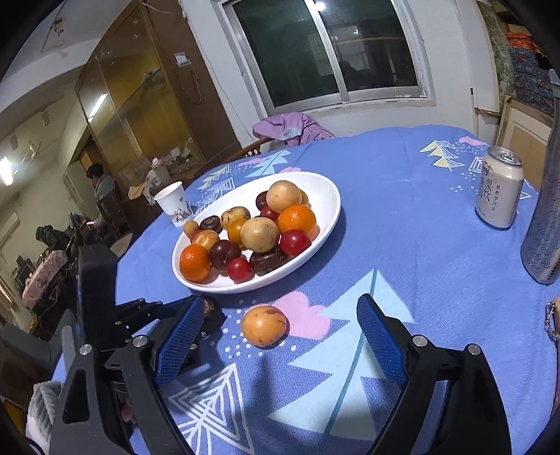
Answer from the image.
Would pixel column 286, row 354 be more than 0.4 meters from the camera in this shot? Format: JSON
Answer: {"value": false}
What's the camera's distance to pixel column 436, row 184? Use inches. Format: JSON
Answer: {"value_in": 10.6}
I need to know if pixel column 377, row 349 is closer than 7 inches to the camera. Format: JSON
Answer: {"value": true}
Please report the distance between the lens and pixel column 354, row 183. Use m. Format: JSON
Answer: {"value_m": 0.342}
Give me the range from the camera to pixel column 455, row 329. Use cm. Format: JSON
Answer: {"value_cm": 12.5}
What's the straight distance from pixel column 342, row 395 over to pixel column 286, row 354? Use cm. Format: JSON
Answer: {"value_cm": 6.3}
